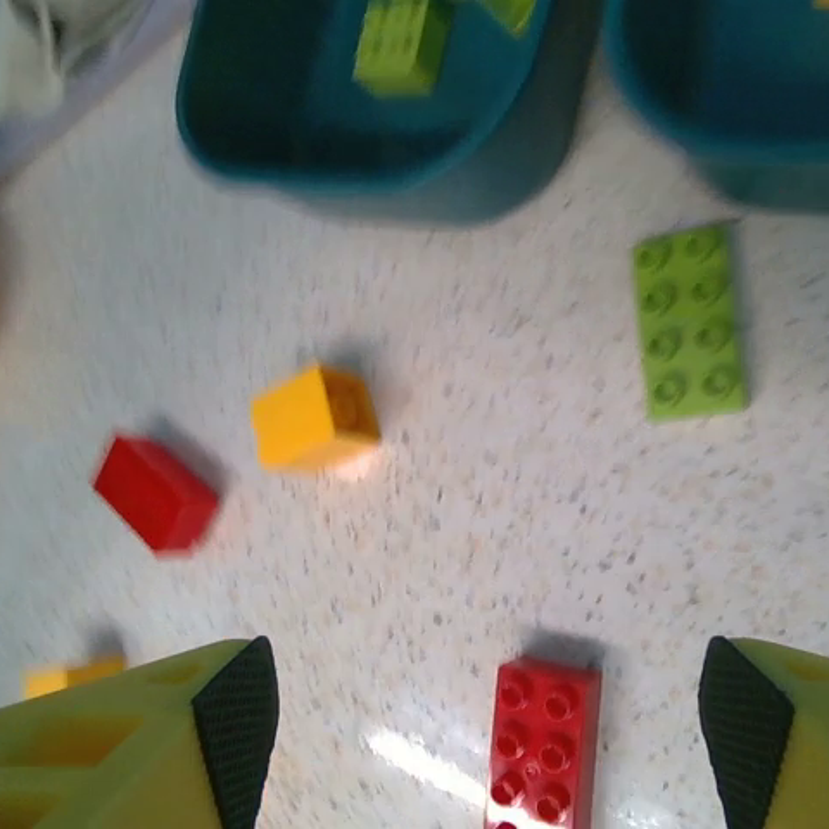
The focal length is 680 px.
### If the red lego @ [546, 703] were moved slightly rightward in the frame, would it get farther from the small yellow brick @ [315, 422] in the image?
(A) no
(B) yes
B

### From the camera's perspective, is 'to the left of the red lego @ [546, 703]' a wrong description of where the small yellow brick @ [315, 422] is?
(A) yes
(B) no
B

